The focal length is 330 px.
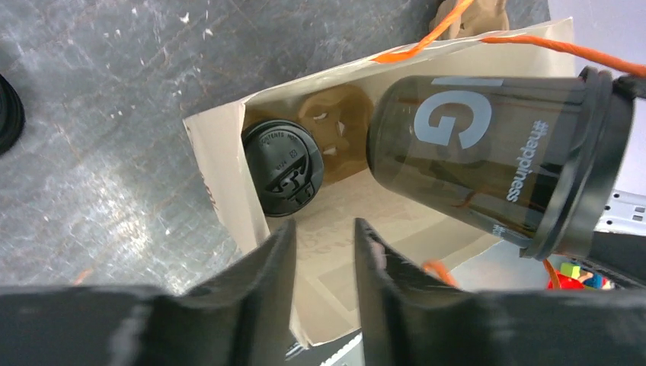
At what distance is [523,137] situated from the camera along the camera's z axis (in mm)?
127

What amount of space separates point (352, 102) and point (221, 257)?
0.255 metres

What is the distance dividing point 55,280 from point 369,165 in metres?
0.340

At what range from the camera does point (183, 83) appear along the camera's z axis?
350mm

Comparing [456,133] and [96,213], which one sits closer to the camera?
[456,133]

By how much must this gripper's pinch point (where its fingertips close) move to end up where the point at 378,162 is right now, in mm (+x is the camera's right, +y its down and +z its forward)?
(29, -30, 27)

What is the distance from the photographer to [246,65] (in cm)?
37.6

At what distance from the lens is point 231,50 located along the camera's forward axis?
1.203 feet

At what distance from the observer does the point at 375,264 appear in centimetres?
9.1

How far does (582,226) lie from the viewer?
123 mm

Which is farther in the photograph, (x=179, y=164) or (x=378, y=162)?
(x=179, y=164)

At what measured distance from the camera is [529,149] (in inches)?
4.93

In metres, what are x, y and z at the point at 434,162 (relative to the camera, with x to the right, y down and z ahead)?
(0.049, -0.010, 0.151)

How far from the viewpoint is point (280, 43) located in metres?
0.389

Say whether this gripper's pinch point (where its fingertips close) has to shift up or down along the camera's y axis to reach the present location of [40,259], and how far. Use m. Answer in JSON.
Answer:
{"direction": "down", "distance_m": 0.054}

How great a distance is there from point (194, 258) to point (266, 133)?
0.199 meters

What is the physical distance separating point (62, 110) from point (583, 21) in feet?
2.614

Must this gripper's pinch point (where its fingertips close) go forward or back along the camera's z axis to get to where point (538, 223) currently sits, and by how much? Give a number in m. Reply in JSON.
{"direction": "back", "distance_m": 0.023}

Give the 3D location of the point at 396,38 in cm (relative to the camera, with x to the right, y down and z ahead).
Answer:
(9.6, -20.4, 46.0)

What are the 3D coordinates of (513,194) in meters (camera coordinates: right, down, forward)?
(0.073, 0.004, 0.129)

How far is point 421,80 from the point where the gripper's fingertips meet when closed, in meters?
0.092

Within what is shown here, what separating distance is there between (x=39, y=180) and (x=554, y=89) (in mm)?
404

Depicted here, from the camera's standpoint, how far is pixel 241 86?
14.82 inches

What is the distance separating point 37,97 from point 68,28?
0.227ft

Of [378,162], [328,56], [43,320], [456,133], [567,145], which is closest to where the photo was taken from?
[43,320]

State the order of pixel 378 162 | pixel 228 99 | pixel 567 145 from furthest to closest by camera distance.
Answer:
pixel 228 99 > pixel 378 162 > pixel 567 145

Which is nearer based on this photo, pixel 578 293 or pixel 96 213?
pixel 578 293
